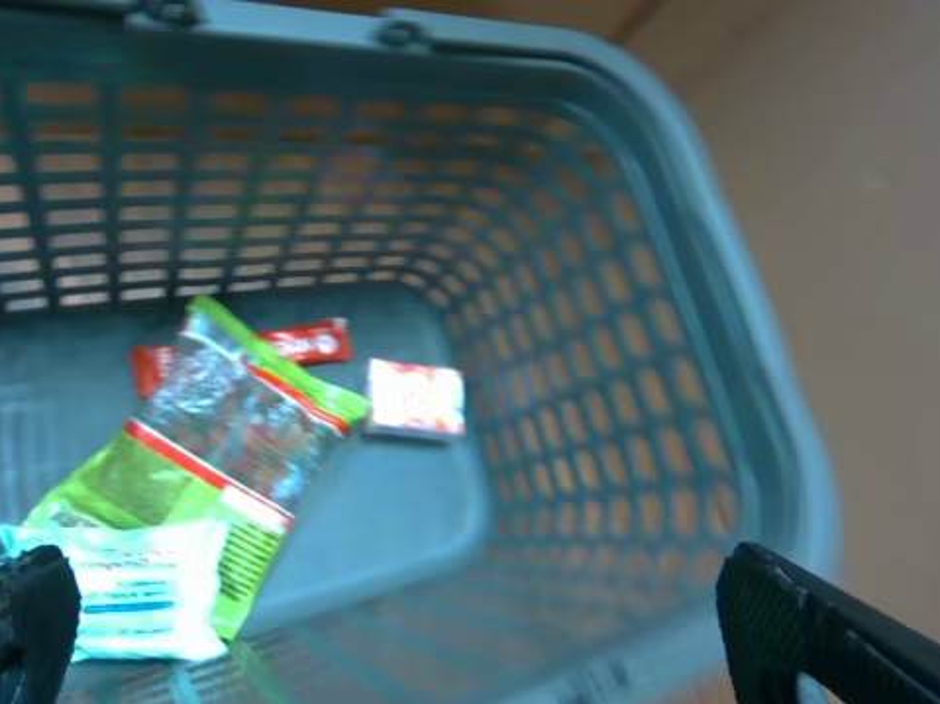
### How far is the red bar wrapper at pixel (314, 344) displaced sideways from the gripper fingers? Answer in cm. A rough figure will do. Answer in a sentence.
Laterally, the red bar wrapper at pixel (314, 344) lies away from the gripper tips by 7 centimetres to the left.

### Tell me whether the green snack bag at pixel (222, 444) sits left of the fingers.
yes

### If we only count the gripper's forward direction, how far is the red bar wrapper at pixel (314, 344) from the fingertips? Answer in cm. A rough figure will do. Answer in a sentence.
The red bar wrapper at pixel (314, 344) lies ahead of the gripper tips, along the gripper axis, by 37 centimetres.

### What forward distance along the approach axis separates the fingertips from the green snack bag? Answer in cm. A rough figure will do. Answer in a sentence.
The approach-axis offset between the TCP and the green snack bag is 27 centimetres.

